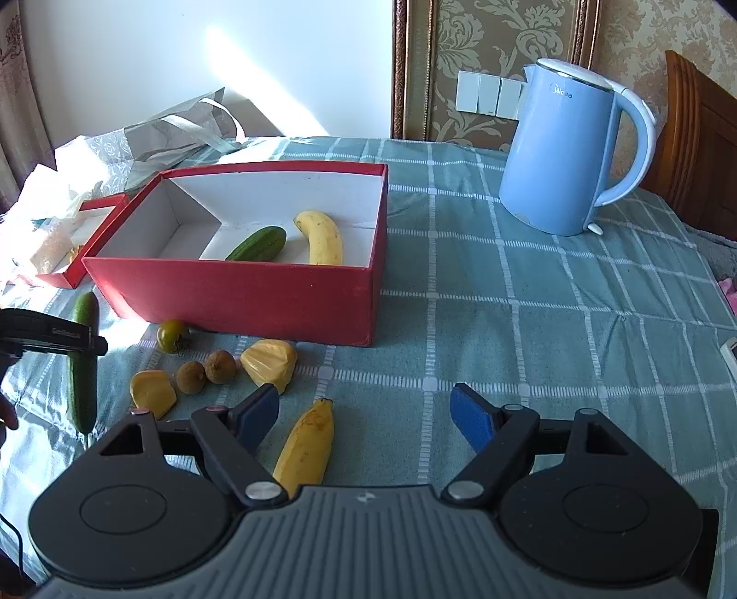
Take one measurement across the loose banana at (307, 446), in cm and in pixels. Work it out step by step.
Real size ≈ 3.4 cm
Edge pixels: (287, 437), (330, 457)
Size in the image = √((330 - 287)² + (457 - 437)²) = 47 px
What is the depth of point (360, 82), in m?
0.666
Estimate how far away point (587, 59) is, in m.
0.454
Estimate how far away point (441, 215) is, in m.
0.447
